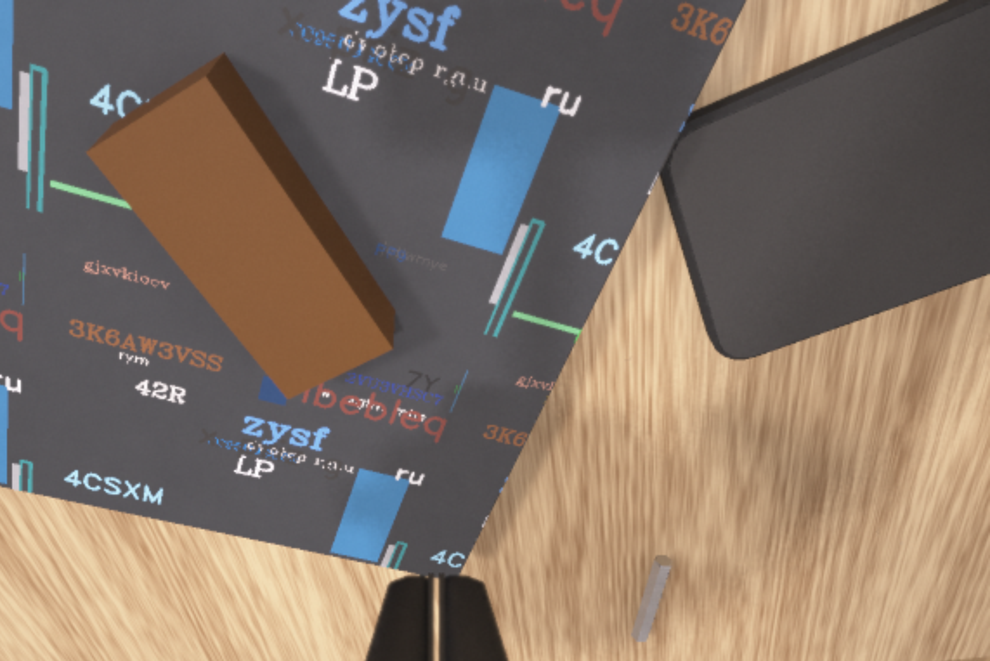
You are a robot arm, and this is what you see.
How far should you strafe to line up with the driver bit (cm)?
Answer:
8.1 right
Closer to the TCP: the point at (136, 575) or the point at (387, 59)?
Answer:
point at (387, 59)
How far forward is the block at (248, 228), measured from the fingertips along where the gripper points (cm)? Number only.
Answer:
8.1
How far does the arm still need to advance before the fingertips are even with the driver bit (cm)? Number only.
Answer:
11.3
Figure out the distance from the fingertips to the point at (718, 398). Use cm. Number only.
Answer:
16.3
